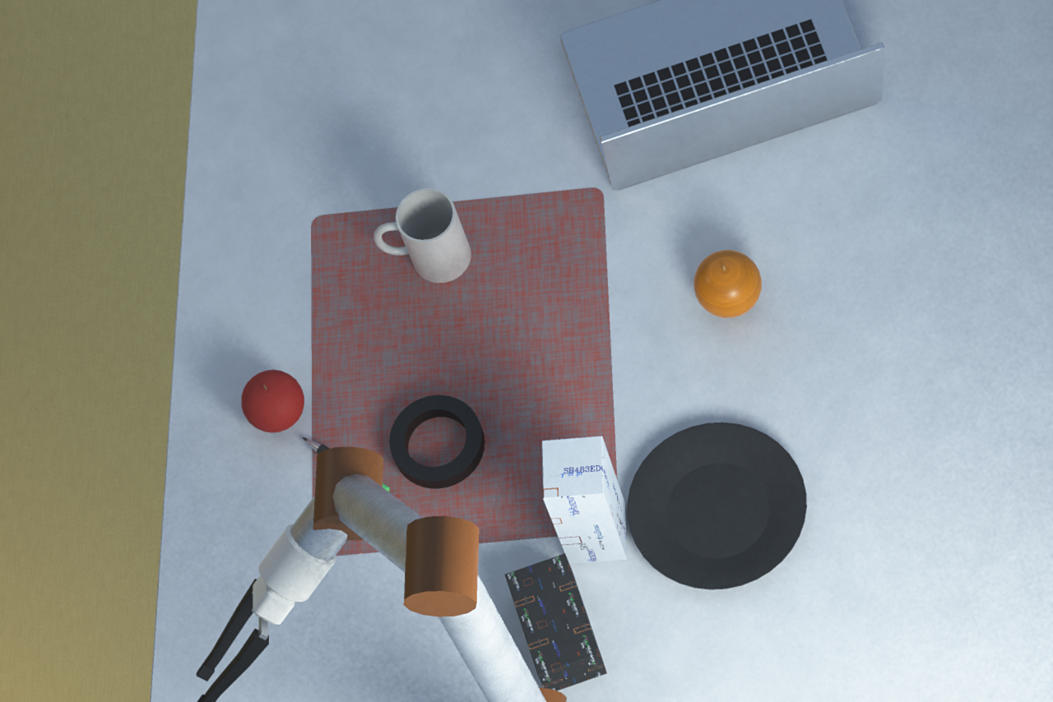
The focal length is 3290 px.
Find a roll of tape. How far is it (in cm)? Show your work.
Pixel: (423, 414)
Opposite edges: (395, 462), (478, 421)
Span in pixels = sqrt((478 - 395)^2 + (462 - 421)^2) = 93 px
True span ≈ 11.2 cm
Distance from the camera = focal length * true span / span in pixels = 3290 * 11.2 / 93 = 396.2 cm
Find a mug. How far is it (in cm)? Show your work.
Pixel: (429, 235)
Opposite edges: (398, 208), (466, 268)
Span in pixels = sqrt((466 - 398)^2 + (268 - 208)^2) = 91 px
True span ≈ 11.8 cm
Distance from the camera = focal length * true span / span in pixels = 3290 * 11.8 / 91 = 426.6 cm
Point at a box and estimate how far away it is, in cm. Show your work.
Pixel: (555, 623)
Opposite edges: (535, 564), (575, 683)
Span in pixels = sqrt((575 - 535)^2 + (683 - 564)^2) = 126 px
True span ≈ 14.6 cm
Distance from the camera = focal length * true span / span in pixels = 3290 * 14.6 / 126 = 381.2 cm
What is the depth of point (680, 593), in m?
3.873
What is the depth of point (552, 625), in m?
3.807
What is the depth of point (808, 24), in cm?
415.4
